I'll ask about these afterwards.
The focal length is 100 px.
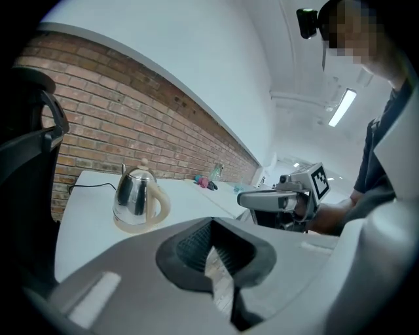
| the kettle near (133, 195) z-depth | 23.9 cm |
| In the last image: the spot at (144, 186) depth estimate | 25.5 cm |
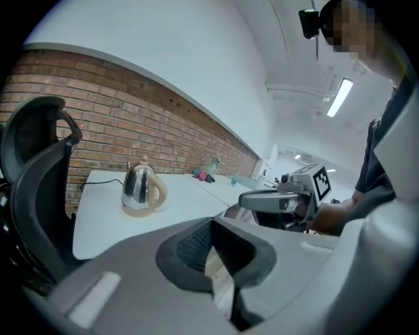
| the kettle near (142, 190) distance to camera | 32.2 cm |
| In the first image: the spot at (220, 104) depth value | 79.4 cm |
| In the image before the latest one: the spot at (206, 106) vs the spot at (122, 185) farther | the spot at (206, 106) |
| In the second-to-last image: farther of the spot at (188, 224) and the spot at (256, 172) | the spot at (256, 172) |
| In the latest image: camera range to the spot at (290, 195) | 14.7 cm |
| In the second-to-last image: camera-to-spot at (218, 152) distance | 124.1 cm |
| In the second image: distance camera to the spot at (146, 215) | 35.5 cm |
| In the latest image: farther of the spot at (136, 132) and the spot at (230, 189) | the spot at (230, 189) |
